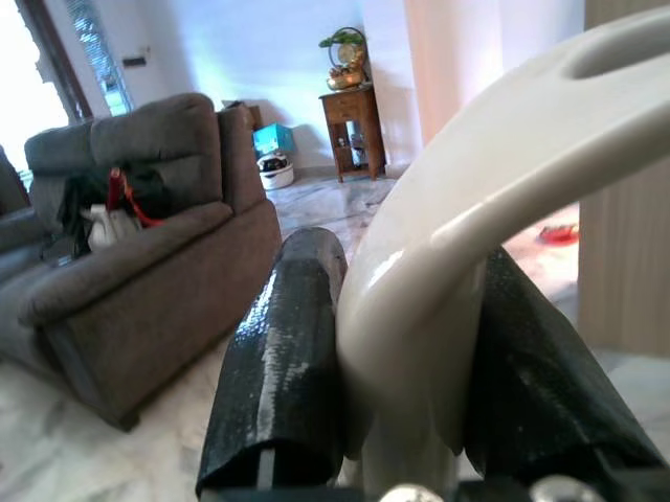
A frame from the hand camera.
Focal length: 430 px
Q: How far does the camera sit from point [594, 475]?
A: ~6.7 centimetres
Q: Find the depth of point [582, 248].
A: ~102.2 centimetres
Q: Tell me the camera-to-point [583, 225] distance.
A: ~99.7 centimetres
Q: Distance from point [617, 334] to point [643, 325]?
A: ~6.4 centimetres
